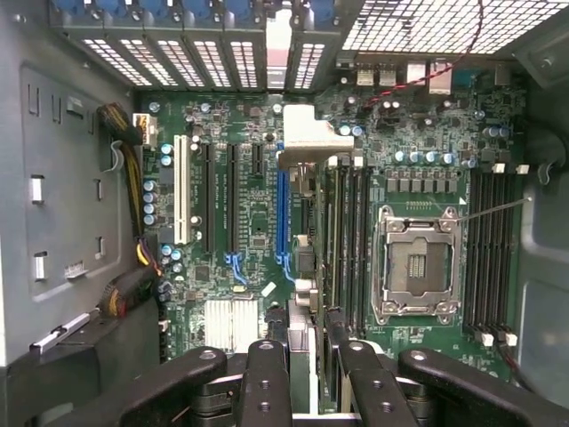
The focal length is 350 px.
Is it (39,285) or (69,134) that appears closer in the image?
(39,285)

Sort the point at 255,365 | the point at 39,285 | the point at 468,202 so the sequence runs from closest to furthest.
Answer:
the point at 255,365
the point at 39,285
the point at 468,202

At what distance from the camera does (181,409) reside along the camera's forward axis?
0.301ft

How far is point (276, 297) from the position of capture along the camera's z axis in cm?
29.5

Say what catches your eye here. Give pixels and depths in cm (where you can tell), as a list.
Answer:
- gpu [303,258]
- silvery open processor socket [419,263]: 29.5 cm
- green motherboard [252,222]: 29.0 cm

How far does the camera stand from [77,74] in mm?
200

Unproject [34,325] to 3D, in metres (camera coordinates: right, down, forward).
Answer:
(-0.119, 0.051, 0.166)

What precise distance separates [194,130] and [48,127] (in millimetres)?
118

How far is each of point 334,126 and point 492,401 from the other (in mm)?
237

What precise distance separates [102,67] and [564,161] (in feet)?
1.095

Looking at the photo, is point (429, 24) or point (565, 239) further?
point (565, 239)

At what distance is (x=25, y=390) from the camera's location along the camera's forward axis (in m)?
0.152

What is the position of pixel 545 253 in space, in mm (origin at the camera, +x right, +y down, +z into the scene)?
(208, 28, 275)

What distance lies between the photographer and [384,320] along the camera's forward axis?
29.9cm

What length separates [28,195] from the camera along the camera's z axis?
0.531 ft

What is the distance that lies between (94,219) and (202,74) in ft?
0.396

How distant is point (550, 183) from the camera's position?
0.272 m

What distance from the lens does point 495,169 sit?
0.276 metres
